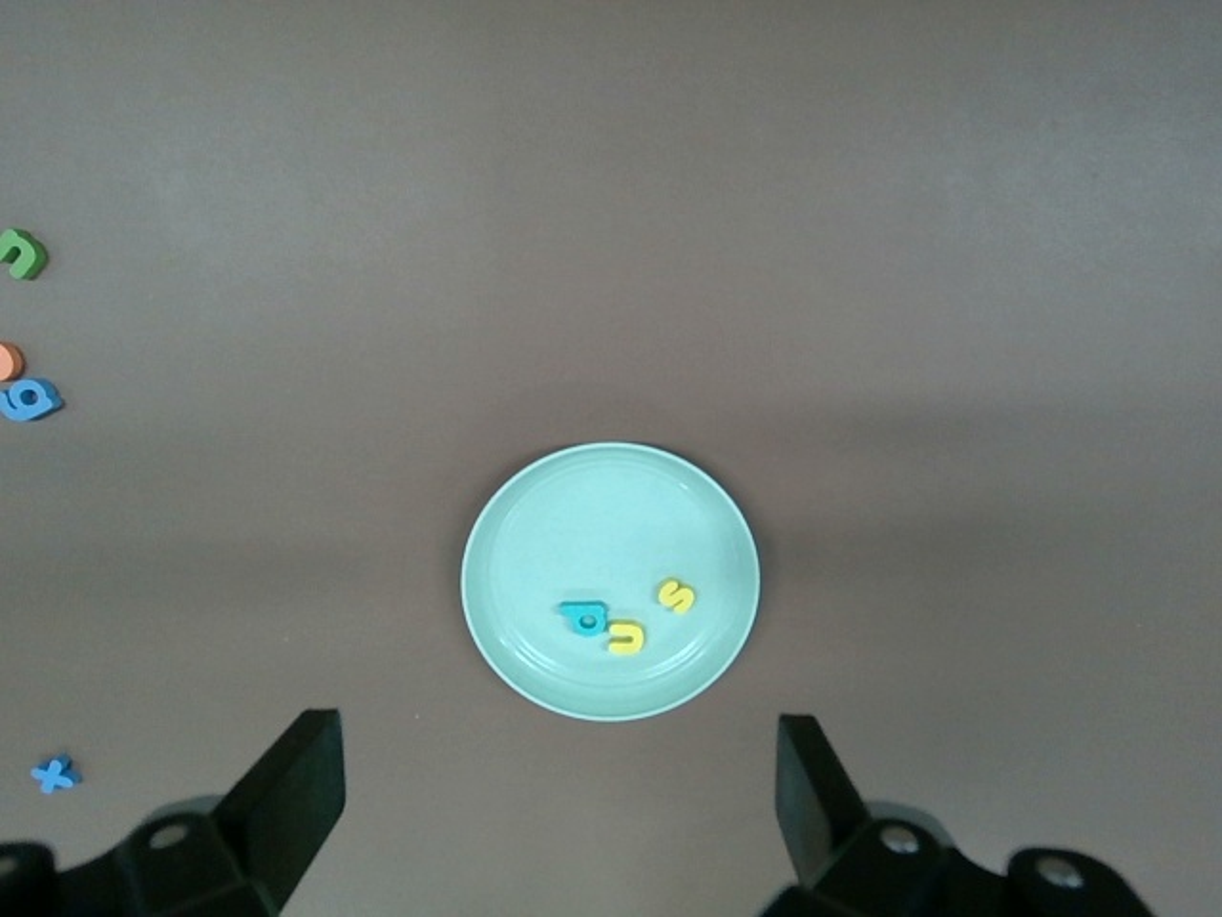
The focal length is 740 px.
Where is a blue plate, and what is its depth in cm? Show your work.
Pixel: (604, 520)
Opposite edges: (463, 581), (758, 581)
Size in the image = 758 − 463 = 295 px
True size ≈ 19.6 cm
Distance = focal length × true size / size in the image = 740 × 19.6 / 295 = 49.2 cm
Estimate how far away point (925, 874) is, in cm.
9.7
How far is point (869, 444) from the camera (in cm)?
49.4
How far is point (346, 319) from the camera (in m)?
0.47
